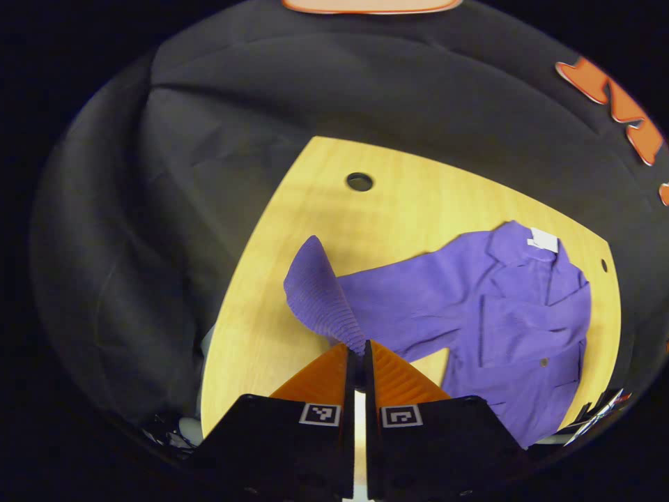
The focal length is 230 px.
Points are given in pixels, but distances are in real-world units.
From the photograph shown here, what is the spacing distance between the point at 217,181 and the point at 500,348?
0.837 meters

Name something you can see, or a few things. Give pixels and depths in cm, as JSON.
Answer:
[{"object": "white tag", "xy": [543, 240], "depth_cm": 36.2}, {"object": "wooden table", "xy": [403, 209], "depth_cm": 41.2}, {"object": "purple buttoned garment", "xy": [528, 328], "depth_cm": 26.9}]

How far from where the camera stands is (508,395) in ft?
0.683

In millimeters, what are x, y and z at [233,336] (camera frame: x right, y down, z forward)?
(-153, 141, 285)

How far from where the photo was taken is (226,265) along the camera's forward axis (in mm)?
882

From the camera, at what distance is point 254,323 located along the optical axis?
0.297 metres

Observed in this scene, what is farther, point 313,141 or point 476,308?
point 313,141

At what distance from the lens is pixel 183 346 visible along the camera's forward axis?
65.9 centimetres

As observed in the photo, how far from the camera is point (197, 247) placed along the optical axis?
0.747 meters

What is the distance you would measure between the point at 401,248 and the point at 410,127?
30.0cm

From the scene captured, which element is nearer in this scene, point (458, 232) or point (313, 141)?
point (458, 232)

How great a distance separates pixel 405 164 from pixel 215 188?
0.565m

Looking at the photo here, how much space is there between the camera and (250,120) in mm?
454

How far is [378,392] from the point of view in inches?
3.03

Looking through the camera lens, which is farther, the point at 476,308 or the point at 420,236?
the point at 420,236

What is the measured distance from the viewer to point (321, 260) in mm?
198

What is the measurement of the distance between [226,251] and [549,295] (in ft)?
3.457

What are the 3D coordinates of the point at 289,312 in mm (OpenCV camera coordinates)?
(-67, 99, 308)
